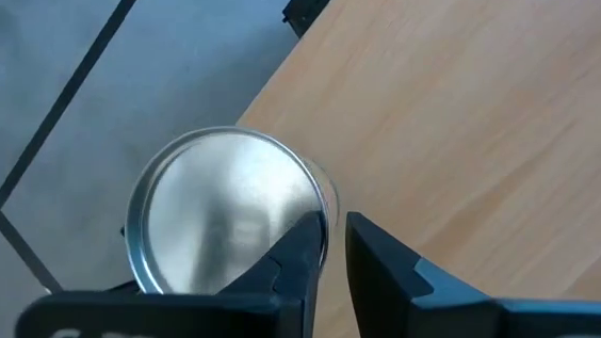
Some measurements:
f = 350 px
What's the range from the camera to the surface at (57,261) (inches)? Around 54.9 in.
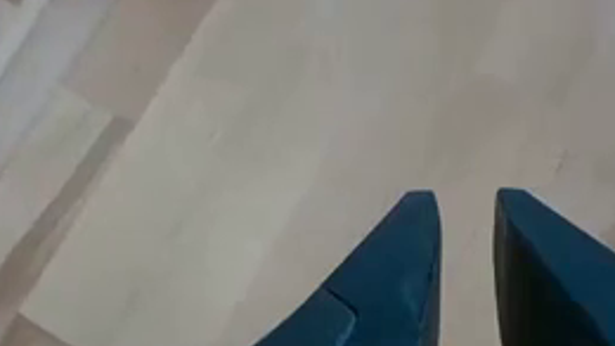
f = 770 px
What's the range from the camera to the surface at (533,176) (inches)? Around 14.9 in.
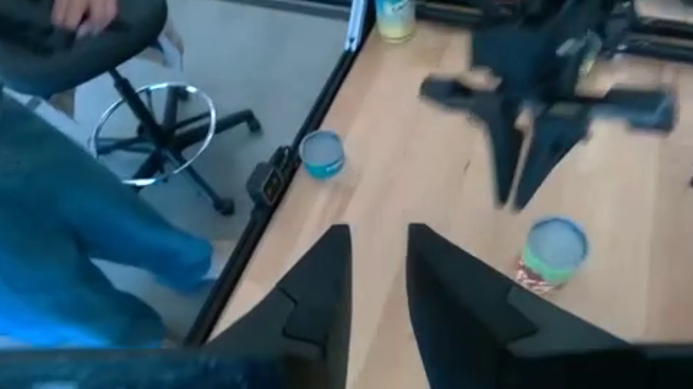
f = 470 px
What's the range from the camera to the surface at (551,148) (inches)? Around 14.0 in.
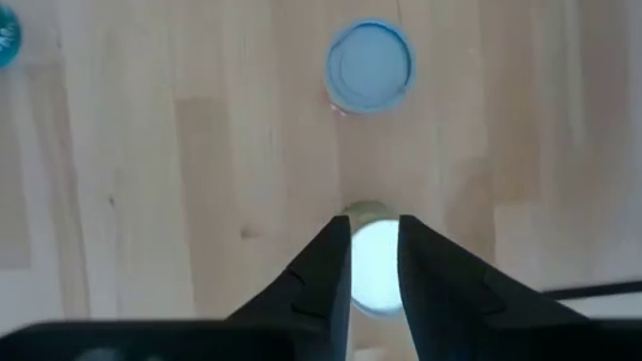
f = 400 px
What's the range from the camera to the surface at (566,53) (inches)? Around 14.2 in.
